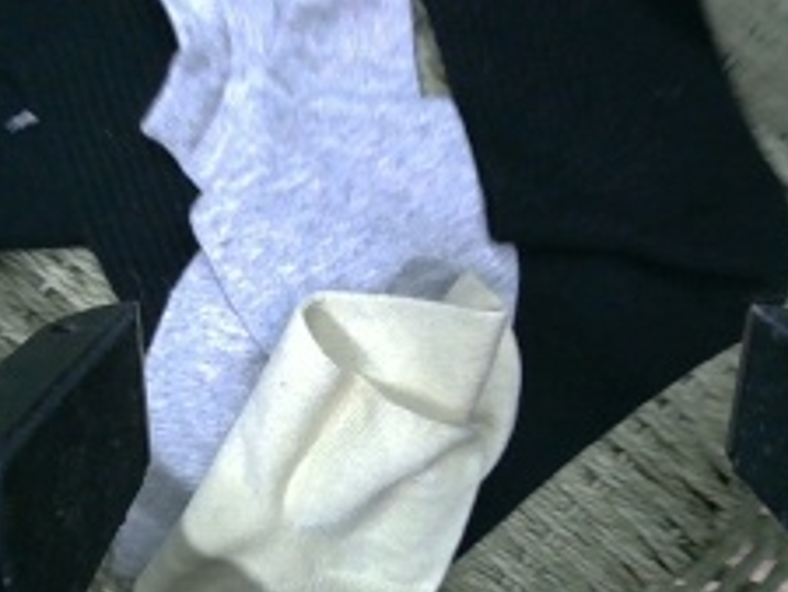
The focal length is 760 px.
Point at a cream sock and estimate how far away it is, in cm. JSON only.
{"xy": [348, 471], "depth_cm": 17.2}
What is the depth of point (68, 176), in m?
0.20
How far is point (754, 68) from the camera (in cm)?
20.9
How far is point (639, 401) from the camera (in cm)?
21.1
